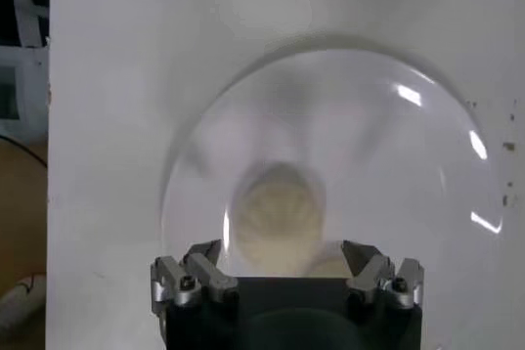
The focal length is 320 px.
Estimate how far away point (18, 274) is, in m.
0.942
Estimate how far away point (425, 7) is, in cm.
30.9
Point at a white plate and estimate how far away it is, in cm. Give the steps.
Location: (338, 112)
Opposite edges: (198, 125), (499, 236)
Span in pixels = sqrt((499 - 198)^2 + (236 - 125)^2) = 321 px
Actual span: about 30.5 cm
Distance = focal length * actual span / span in pixels = 320 * 30.5 / 321 = 30.4 cm
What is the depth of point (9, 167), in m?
0.907
